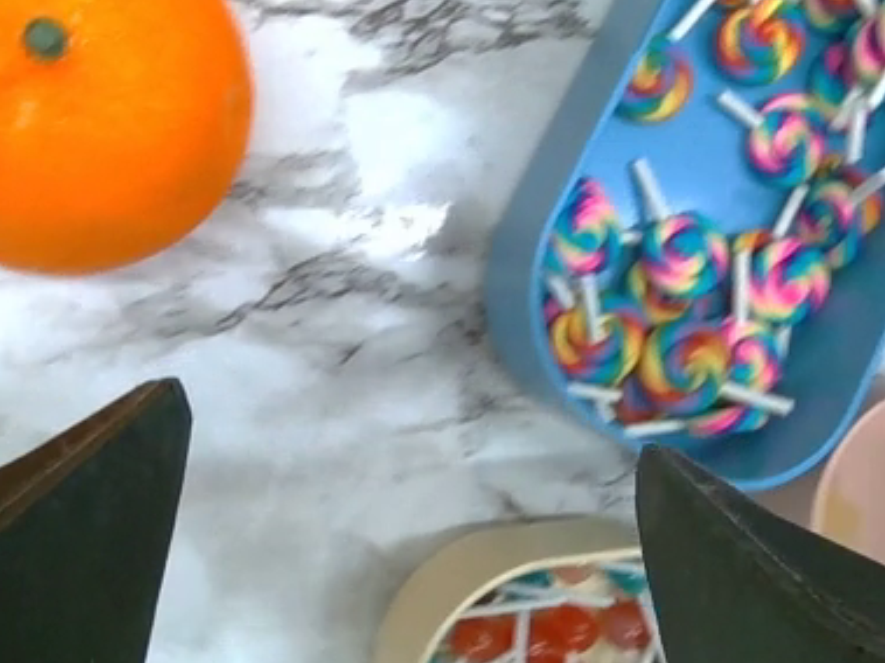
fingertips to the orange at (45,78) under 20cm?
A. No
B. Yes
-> B.
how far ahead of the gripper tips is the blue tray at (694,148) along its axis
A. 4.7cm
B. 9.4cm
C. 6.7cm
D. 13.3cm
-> D.
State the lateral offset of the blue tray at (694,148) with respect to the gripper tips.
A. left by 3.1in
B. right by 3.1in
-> B.
